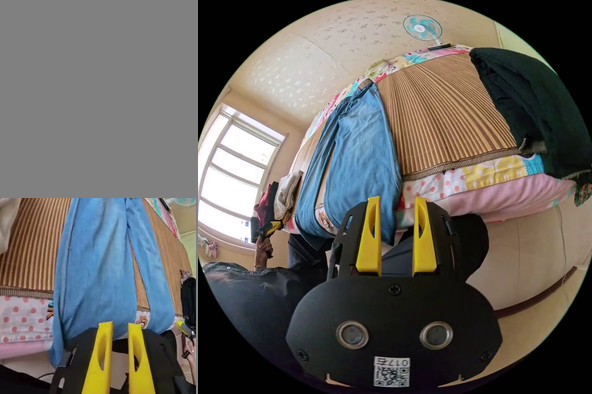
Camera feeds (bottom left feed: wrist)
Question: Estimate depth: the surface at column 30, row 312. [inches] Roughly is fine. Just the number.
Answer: 9

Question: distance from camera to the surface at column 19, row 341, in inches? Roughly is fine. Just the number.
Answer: 8

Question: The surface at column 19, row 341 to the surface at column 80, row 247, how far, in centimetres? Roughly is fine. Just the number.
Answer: 23

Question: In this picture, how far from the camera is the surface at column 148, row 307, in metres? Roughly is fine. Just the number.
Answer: 0.46

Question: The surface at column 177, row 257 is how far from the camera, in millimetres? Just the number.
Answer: 939

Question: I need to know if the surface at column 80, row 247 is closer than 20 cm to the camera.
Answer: No

